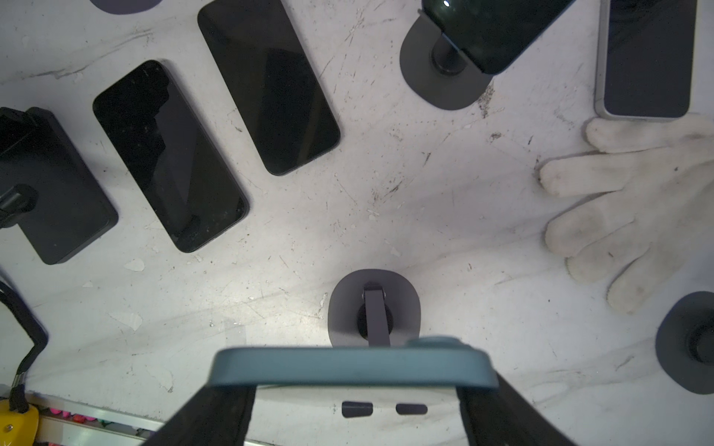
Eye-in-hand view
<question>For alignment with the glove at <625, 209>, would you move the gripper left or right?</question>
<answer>Right</answer>
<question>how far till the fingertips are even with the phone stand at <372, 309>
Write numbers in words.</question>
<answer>Eighty-four millimetres</answer>
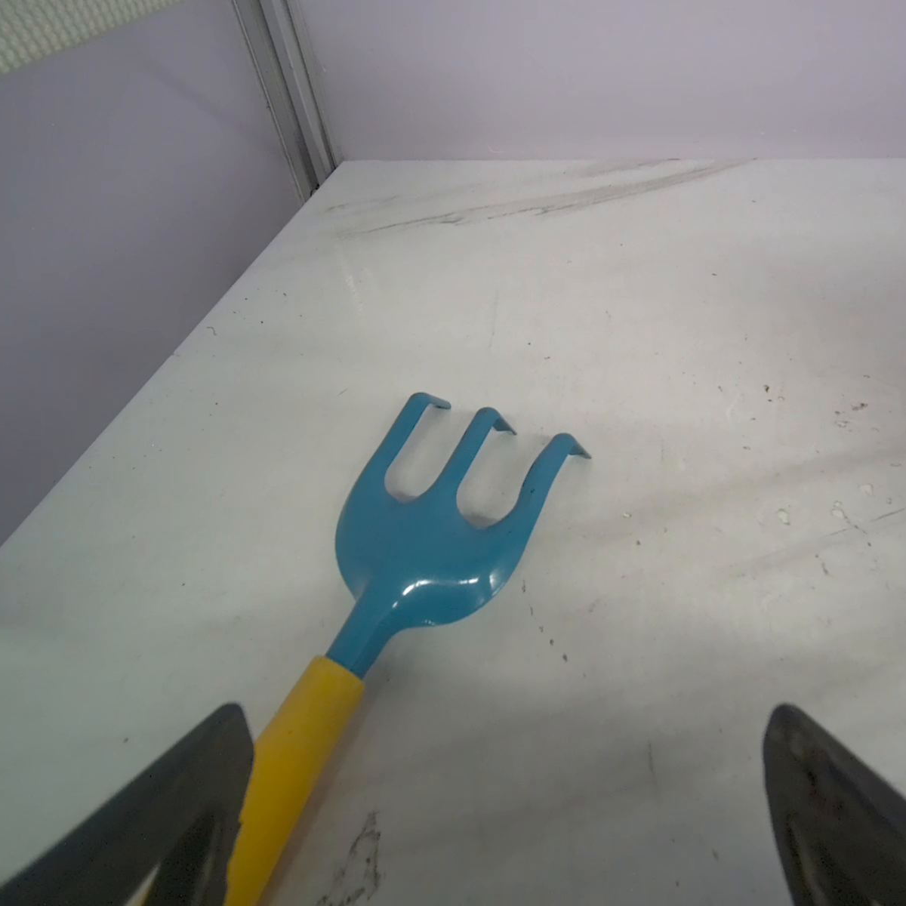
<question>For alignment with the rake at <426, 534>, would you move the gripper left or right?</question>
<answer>Left</answer>
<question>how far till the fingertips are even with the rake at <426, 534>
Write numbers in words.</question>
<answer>Seventy-two millimetres</answer>
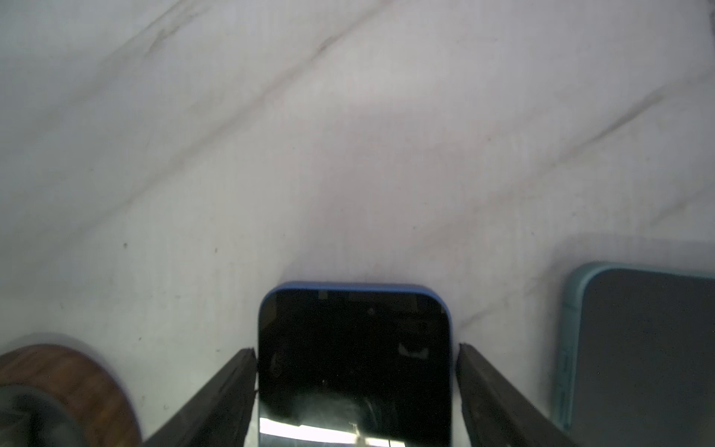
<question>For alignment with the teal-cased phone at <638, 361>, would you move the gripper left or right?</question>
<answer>Right</answer>
